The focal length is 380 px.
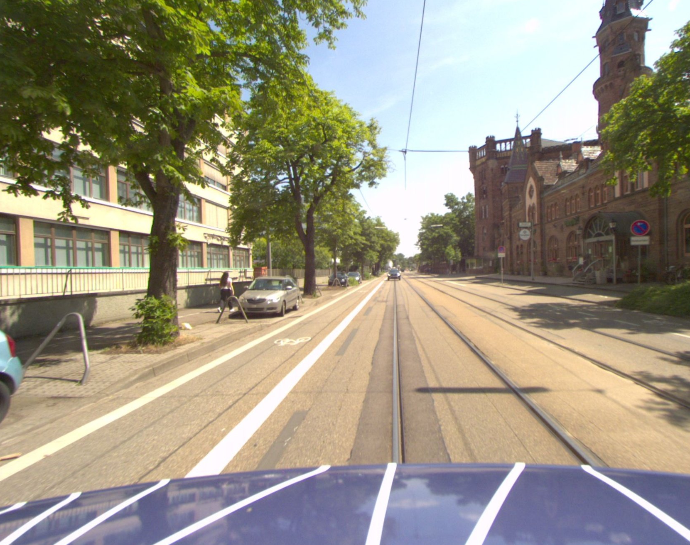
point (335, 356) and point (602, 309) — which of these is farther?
point (602, 309)

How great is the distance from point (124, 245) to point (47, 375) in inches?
904

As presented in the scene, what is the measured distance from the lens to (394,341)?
8.66 meters

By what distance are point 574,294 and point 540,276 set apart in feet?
59.3

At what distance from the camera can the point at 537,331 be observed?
8.93 m

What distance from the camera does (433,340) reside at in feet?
28.3

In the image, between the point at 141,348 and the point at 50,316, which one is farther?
the point at 50,316

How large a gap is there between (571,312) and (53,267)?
82.9 ft

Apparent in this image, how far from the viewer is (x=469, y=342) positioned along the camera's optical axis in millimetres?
8112

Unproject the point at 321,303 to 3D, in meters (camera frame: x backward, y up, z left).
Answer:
(-20.70, -1.66, 1.06)

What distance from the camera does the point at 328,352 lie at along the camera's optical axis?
798 centimetres

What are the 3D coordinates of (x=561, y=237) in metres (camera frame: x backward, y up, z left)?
(-31.80, 3.14, -19.66)

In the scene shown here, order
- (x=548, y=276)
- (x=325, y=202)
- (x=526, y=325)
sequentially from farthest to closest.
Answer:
(x=548, y=276), (x=325, y=202), (x=526, y=325)

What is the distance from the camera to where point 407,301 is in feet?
62.1

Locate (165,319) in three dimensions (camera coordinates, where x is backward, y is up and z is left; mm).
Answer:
(-8284, -965, 3581)

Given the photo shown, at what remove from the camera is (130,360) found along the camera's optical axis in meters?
7.72

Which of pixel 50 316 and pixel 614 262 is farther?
pixel 614 262

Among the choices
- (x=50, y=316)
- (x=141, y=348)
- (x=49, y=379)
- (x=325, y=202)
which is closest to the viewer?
(x=49, y=379)

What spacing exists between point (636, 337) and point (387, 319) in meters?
6.92

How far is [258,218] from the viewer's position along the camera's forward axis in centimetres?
2239

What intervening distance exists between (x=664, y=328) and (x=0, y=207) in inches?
1039

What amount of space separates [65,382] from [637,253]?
2674cm

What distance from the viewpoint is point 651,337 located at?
25.0 feet
